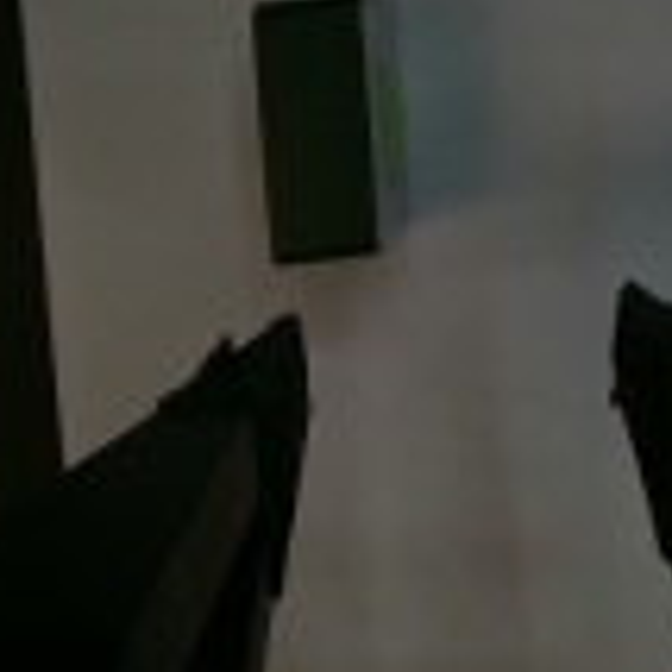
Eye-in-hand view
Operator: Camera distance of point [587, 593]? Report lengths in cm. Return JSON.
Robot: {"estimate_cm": 21.8}
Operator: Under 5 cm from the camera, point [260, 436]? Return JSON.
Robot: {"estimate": false}
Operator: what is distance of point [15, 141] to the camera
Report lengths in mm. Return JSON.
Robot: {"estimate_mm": 231}
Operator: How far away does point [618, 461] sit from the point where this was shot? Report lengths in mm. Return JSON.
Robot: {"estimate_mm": 213}
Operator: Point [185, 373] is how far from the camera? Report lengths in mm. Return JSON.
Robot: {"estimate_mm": 230}
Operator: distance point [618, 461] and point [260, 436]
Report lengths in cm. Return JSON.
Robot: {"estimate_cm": 11.6}
